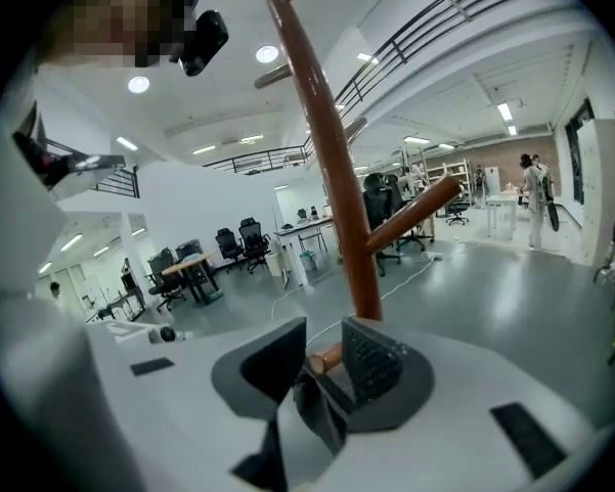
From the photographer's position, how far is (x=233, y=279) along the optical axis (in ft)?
10.208

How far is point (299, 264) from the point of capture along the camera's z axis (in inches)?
97.56

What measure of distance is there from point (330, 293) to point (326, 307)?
28.5cm

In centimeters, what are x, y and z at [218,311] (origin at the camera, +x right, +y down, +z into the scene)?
(-126.4, 92.6, 195.5)

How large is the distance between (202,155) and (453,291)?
7.886 m

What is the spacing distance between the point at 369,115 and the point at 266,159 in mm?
4161

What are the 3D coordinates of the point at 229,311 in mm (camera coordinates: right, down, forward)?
(-1058, 887, 1909)

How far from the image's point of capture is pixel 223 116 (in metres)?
4.180

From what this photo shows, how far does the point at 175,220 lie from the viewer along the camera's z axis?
350.2 centimetres

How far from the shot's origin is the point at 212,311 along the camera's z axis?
1979 mm

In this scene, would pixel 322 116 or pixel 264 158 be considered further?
pixel 264 158

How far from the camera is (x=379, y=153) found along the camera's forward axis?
160.94 inches

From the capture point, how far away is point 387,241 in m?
0.116

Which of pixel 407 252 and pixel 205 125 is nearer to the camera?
pixel 407 252

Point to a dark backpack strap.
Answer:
(314, 406)

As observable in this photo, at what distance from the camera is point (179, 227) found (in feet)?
11.666

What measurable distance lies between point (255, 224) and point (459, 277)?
3863mm

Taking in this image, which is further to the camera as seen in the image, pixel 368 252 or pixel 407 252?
pixel 407 252
